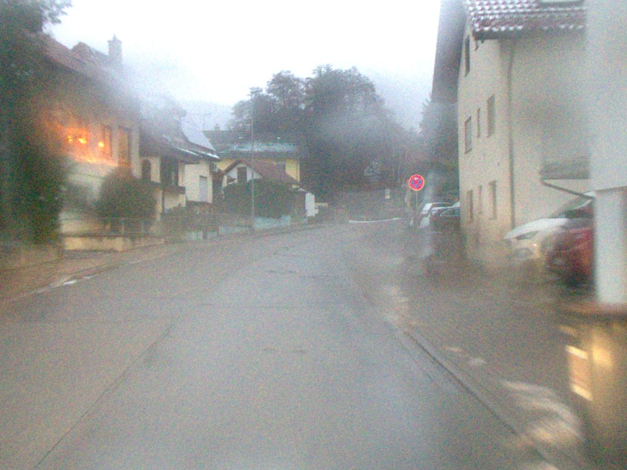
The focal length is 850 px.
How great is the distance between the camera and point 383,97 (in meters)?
34.2

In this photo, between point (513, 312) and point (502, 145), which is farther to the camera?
point (502, 145)

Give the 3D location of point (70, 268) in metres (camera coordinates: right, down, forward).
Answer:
(-6.17, 0.81, 21.32)

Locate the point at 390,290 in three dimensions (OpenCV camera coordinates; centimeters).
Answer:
(150, 105, 1693)

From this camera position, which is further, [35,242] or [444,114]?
[444,114]

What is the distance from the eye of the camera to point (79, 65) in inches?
1306

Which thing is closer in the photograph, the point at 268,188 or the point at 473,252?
the point at 473,252

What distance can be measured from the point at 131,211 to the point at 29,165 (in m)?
11.7

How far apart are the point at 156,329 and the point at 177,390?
12.6 feet

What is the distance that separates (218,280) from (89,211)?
15840 mm

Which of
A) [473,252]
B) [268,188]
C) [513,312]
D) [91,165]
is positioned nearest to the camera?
[513,312]

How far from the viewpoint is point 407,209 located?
34.3m

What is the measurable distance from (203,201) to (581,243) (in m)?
36.8

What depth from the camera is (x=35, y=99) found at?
22022 mm

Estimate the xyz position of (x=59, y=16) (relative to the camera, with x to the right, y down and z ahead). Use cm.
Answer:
(-692, -567, 2275)

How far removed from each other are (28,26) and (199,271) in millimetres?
8016

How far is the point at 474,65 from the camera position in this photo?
99.4ft

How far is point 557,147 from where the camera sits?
1667 cm

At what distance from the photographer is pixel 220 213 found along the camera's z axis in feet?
167

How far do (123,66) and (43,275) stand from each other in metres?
26.9

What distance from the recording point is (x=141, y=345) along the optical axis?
1004 centimetres

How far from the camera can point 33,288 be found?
1650cm

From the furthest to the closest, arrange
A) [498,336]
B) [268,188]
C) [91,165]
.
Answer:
[268,188] > [91,165] > [498,336]
